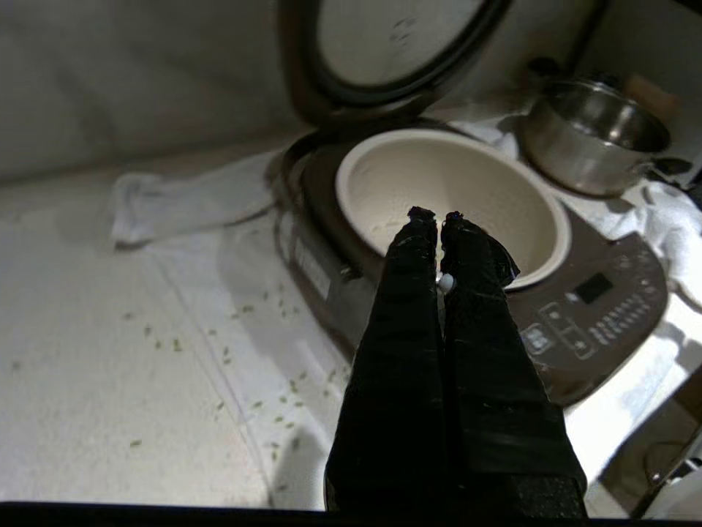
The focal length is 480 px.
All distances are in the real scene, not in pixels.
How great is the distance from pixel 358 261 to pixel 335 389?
0.174m

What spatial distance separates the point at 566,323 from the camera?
0.374 meters

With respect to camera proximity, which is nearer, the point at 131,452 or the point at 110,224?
the point at 131,452

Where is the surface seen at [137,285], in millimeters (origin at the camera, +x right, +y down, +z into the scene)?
(-257, 27, 604)

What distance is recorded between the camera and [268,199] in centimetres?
70.7

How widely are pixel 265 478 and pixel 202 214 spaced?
367 millimetres

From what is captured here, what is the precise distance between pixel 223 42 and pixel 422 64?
25.7 centimetres

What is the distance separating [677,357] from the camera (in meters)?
0.618

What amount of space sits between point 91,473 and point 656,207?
0.902 m

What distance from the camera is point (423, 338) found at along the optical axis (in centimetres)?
9.4

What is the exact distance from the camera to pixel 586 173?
31.19 inches

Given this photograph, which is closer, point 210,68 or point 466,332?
point 466,332

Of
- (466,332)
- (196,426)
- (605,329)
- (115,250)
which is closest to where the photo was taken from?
(466,332)

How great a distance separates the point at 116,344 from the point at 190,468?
0.174 metres

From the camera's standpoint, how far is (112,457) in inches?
17.90

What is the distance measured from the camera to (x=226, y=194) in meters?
0.694

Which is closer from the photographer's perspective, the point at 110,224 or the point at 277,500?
the point at 277,500

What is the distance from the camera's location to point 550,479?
6.9 centimetres

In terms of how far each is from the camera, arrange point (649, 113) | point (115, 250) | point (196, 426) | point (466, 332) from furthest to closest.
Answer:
point (649, 113), point (115, 250), point (196, 426), point (466, 332)

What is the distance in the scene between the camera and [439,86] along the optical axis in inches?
21.01

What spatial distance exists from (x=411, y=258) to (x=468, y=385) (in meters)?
0.042

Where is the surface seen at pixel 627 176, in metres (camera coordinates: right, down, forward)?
(0.465, -0.146, 0.771)

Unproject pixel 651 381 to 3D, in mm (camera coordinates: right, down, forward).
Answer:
(381, 150, 573)
